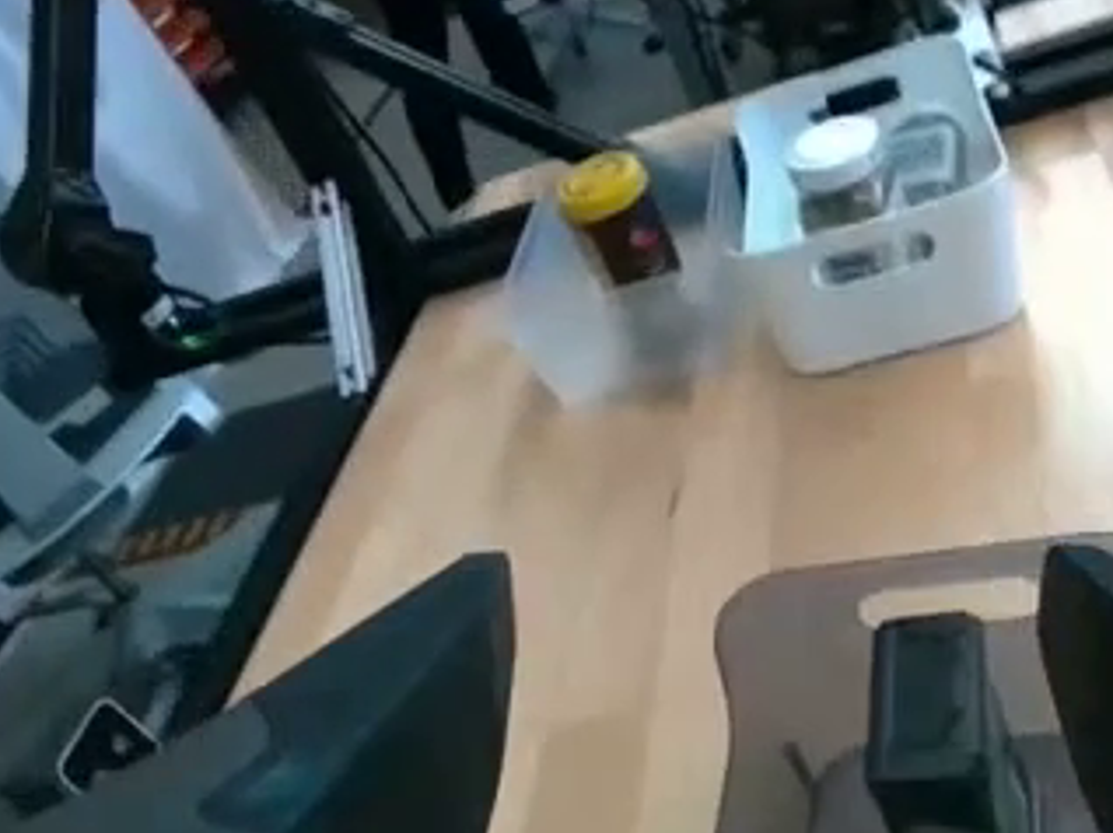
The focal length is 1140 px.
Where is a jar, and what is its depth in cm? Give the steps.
Pixel: (834, 159)
Edges: (791, 184), (882, 161)
Apparent span = √((882 − 791)² + (184 − 161)²) = 94 px
Actual span ≈ 4.6 cm
Depth = focal length × actual span ÷ apparent span = 1140 × 4.6 ÷ 94 = 55.8 cm
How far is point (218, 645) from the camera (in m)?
0.59
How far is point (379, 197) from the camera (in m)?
0.80
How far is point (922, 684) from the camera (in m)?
0.31
